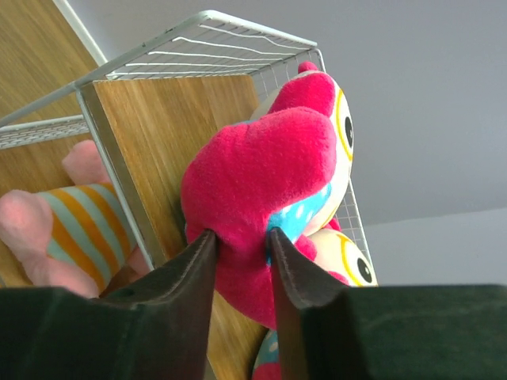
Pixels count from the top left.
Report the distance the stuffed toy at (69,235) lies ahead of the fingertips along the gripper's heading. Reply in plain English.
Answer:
4.1 cm from the fingertips.
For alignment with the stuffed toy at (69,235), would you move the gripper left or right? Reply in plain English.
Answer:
Pretty sure it's left.
